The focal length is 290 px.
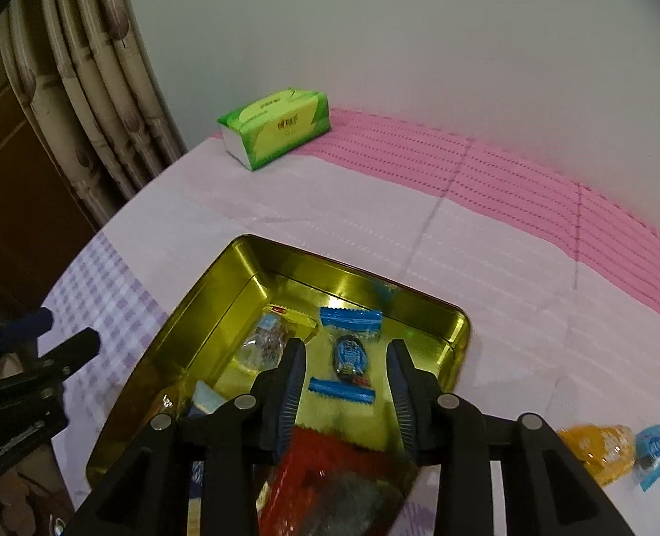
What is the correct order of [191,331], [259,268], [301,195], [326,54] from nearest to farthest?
[191,331] → [259,268] → [301,195] → [326,54]

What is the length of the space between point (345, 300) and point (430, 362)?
0.252ft

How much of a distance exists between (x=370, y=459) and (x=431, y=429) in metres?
0.10

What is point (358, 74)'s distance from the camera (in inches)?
14.47

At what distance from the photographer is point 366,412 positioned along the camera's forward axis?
0.17m

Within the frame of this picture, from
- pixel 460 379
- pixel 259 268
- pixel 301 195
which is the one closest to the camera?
pixel 460 379

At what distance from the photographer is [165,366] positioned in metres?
0.18

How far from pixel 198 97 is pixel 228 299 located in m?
0.72

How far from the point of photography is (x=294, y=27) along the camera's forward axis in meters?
0.35

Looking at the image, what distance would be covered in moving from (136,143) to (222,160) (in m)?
0.67

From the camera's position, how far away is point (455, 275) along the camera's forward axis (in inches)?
8.67

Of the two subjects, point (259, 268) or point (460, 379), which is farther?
point (259, 268)

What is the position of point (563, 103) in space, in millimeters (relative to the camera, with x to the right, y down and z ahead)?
(271, -197, 212)

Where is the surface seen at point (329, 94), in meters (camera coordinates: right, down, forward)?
(-0.005, -0.295, 0.428)

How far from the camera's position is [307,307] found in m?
0.22

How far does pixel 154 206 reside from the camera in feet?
1.17

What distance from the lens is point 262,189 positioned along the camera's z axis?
1.073 feet

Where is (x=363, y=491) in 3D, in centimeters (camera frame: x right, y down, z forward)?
(1.5, 10.7, 10.7)

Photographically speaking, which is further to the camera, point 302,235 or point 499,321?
point 302,235

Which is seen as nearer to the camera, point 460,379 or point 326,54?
point 460,379

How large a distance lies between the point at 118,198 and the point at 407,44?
996 mm

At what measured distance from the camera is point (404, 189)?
0.29 meters

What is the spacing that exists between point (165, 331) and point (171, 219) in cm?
20.5
